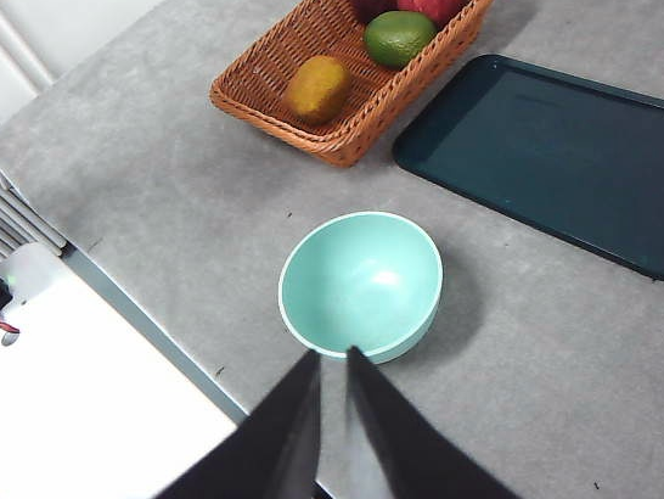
measured distance the mint-green bowl at pixel [360, 284] to the green fruit at pixel [399, 38] ... 0.257 m
the yellow-brown fruit at pixel [319, 89]–the black tray at pixel [564, 157] distance ... 0.228 m
camera depth of the wicker basket at pixel [260, 80] ... 0.586 m
the desk at pixel [539, 346] or the black tray at pixel [564, 157] farther away ... the black tray
the mint-green bowl at pixel [360, 284] depth estimate ... 0.431 m
further back: point [65, 100] or the green fruit at pixel [399, 38] ... point [65, 100]
